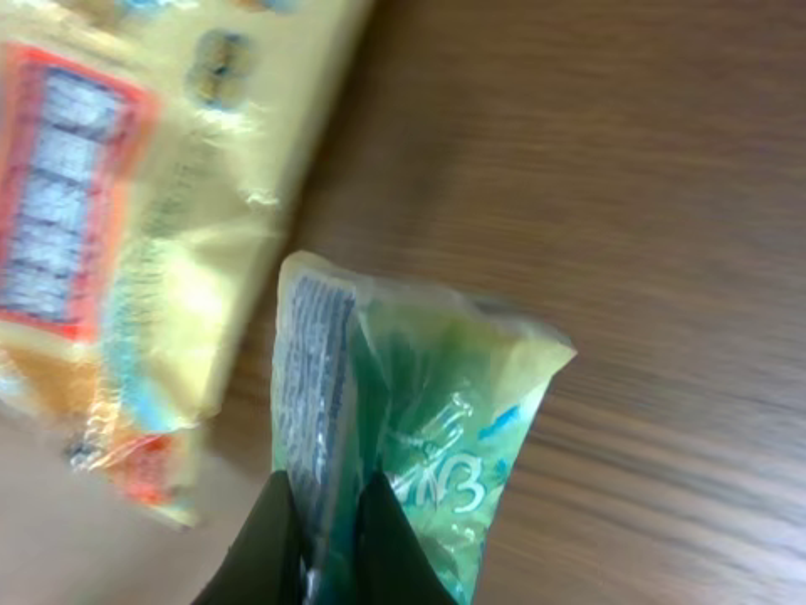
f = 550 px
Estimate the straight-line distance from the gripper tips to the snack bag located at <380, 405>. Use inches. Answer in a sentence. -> Distance from the claw tips to the snack bag located at <380, 405> is estimated at 0.8 in.
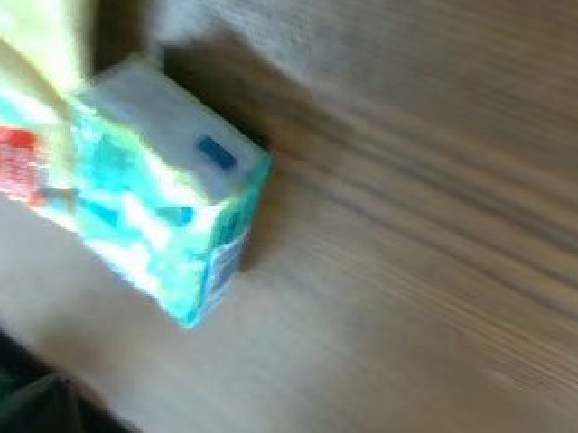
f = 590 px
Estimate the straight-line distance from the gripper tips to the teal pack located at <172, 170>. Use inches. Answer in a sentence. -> Distance from the claw tips to the teal pack located at <172, 170> is estimated at 3.4 in.
